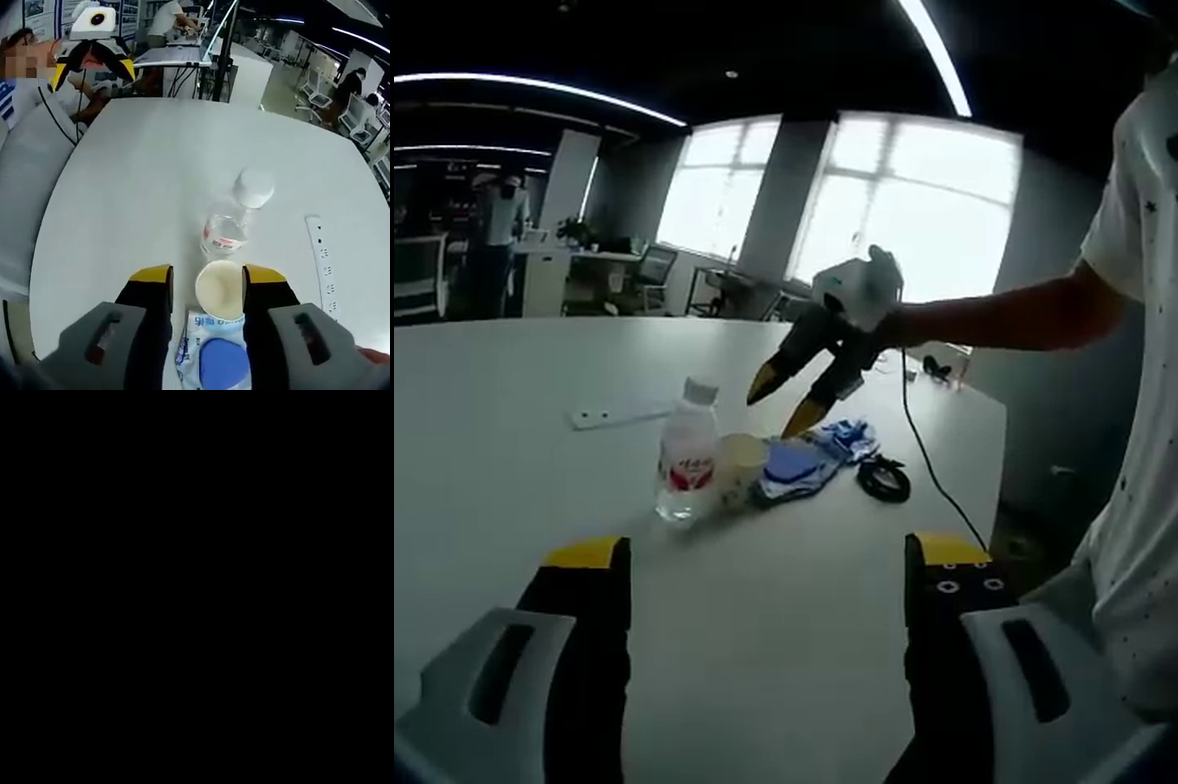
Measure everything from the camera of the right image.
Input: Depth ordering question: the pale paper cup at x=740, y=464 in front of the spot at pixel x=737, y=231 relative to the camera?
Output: Yes.
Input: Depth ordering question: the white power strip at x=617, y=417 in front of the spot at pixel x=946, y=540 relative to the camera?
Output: No.
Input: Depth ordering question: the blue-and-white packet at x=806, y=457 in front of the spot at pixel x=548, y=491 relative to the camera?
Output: No.
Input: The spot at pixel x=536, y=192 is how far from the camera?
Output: 392.6 centimeters.
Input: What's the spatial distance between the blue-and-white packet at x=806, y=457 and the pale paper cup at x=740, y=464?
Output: 20.2 centimeters.
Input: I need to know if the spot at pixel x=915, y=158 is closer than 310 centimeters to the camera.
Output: Yes.
